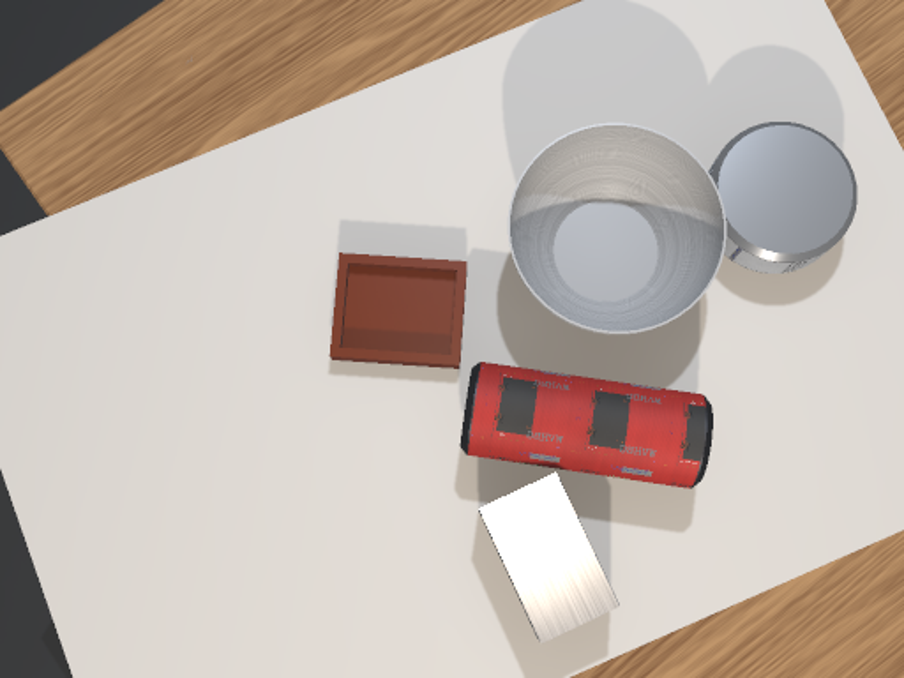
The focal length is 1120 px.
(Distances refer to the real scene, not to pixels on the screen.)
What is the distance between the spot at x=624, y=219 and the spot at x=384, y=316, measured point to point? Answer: 0.156 m
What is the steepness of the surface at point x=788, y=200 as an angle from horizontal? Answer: 0 degrees
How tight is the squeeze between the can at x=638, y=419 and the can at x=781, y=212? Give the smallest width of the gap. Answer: 0.086 m
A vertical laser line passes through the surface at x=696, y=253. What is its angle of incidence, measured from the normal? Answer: 60 degrees
